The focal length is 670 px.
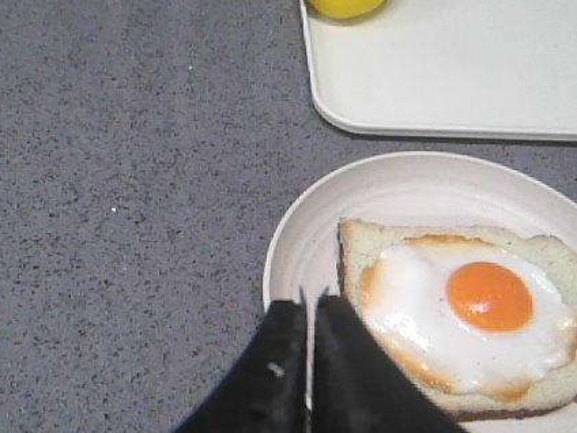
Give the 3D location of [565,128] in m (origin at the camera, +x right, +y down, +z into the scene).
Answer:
(0.184, -0.058, 0.438)

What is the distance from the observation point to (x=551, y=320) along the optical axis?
32.2cm

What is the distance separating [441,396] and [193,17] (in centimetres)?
32.9

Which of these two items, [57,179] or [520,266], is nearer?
[520,266]

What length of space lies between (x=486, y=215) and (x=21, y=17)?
343mm

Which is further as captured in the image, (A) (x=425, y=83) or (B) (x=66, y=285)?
(A) (x=425, y=83)

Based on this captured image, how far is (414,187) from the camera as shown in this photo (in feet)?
1.27

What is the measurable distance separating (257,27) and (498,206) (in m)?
0.23

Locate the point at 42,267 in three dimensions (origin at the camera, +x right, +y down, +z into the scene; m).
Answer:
(-0.122, 0.025, 0.340)

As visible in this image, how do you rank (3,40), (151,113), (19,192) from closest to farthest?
(19,192)
(151,113)
(3,40)

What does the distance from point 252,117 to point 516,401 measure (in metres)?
0.23

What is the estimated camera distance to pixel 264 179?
0.39 m

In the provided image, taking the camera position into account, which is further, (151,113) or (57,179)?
(151,113)

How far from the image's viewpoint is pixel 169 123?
0.42 metres

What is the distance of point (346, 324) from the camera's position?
0.353ft

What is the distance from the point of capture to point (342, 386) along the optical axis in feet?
0.29

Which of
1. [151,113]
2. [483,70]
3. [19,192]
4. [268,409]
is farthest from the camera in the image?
[483,70]

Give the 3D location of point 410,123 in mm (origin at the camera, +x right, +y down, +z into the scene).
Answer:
(78, -60, 424)

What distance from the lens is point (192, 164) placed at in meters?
0.40

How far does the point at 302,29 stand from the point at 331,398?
17.07 inches

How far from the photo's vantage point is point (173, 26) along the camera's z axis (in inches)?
18.99

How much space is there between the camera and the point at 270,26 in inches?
19.46

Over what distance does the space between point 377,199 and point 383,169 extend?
0.69 inches
